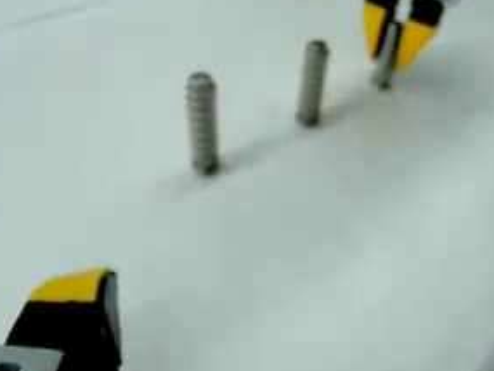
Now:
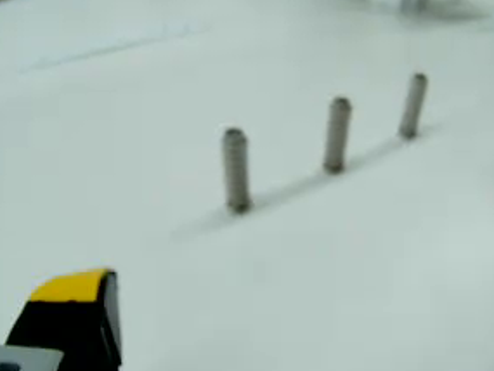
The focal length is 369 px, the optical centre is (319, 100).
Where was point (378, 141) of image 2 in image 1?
[352, 94]
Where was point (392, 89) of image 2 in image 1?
[357, 42]
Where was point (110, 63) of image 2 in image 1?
[58, 28]
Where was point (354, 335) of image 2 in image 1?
[358, 302]
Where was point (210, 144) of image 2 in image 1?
[170, 103]
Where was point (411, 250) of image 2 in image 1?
[404, 204]
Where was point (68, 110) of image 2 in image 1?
[15, 78]
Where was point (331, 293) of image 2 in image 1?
[325, 257]
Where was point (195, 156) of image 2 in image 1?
[154, 116]
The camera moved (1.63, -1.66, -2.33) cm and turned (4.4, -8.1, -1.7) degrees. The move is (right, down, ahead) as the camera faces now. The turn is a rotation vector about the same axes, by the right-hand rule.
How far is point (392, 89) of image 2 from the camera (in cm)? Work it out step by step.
Match in image 1: (357, 42)
Lens distortion: small
Corrected for the turn = (357, 42) rotated by (-4.4, 8.1, 1.7) degrees = (412, 72)
Disparity in x = 412 - 392 = 20 px
Pixels from centre = 412 - 319 = 93 px
Depth = (focal length * move right - pixels from centre * move ahead) / disparity = (369 * 1.63 - 93 * (-2.33)) / 20 = (601.47 - (-216.69)) / 20 = 818.16 / 20 = 40.9 cm
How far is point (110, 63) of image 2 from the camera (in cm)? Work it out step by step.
Match in image 1: (58, 28)
Lens distortion: too large to triangulate
Estimated depth: about 40.7 cm
